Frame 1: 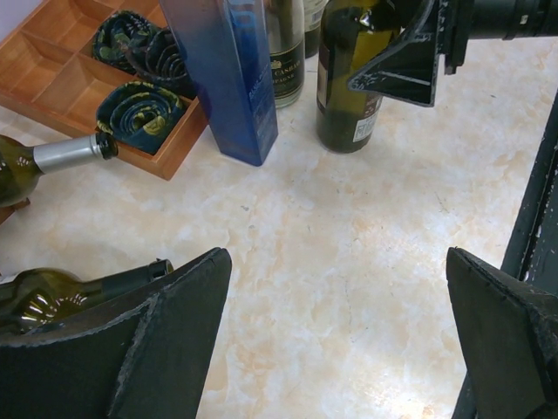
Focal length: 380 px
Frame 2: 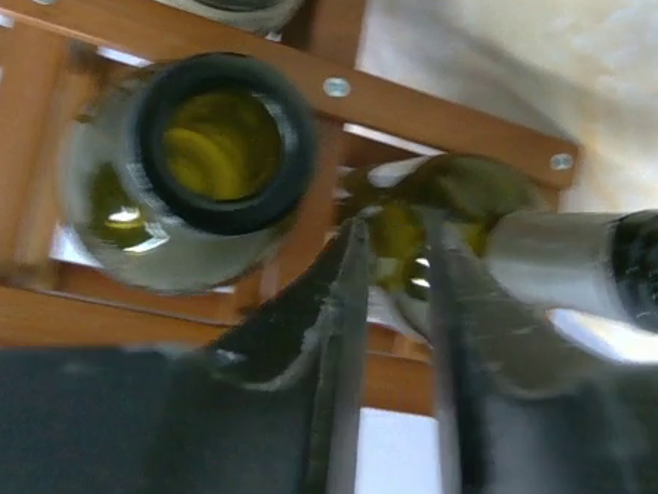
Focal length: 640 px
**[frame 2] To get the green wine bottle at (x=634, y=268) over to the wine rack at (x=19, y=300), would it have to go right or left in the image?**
left

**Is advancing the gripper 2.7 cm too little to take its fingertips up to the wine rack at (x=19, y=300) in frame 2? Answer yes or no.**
No

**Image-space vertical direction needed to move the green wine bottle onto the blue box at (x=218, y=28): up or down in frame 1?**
up

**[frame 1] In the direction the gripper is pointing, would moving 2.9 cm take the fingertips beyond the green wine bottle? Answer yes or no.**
No

